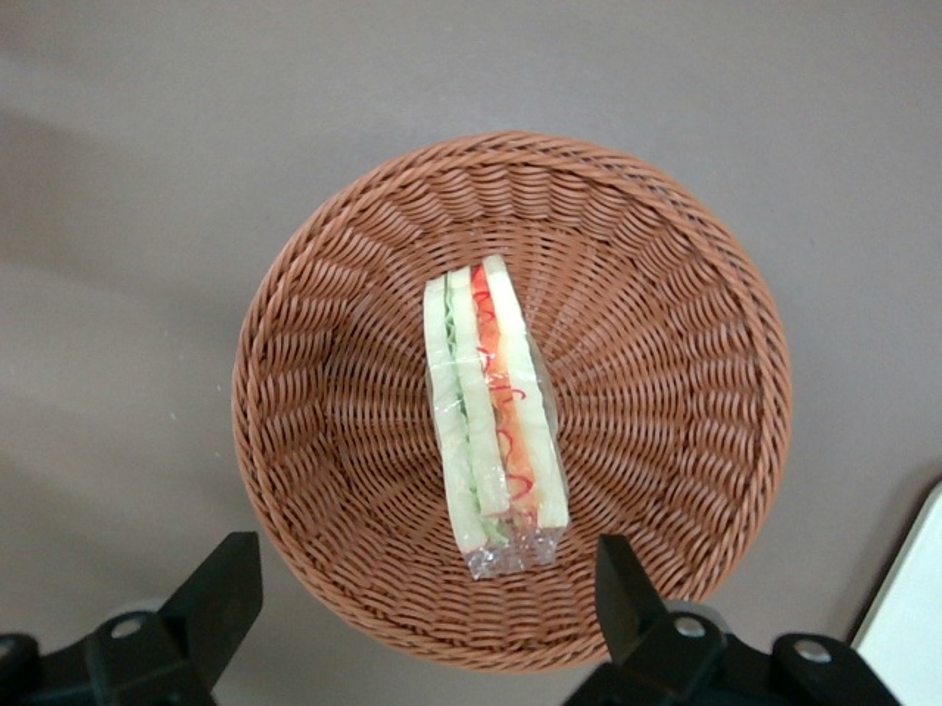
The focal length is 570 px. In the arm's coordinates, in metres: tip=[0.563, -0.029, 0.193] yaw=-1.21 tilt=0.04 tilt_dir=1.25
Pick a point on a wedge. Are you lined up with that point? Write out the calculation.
Wedge: pixel (487, 427)
Going straight down, the gripper lands at: (450, 456)
Gap right in the picture ≈ 0.016 m
Gap up in the picture ≈ 0.011 m
Picture right, in the arm's axes = (cos(yaw), sin(yaw)) = (cos(-1.21), sin(-1.21)) = (0.353, -0.936)
Picture up, in the arm's axes = (-sin(yaw), cos(yaw)) = (0.936, 0.353)
Move = gap right * picture right + gap up * picture up = 0.016 * (0.353, -0.936) + 0.011 * (0.936, 0.353) = (0.016, -0.011) m
New position = tip + move = (0.563, -0.029) + (0.016, -0.011) = (0.579, -0.040) m
Length of the move = sqrt(0.016^2 + (-0.011)^2) = 0.019 m
Lined up (within 0.02 m)? 0.019 < 0.02, so yes
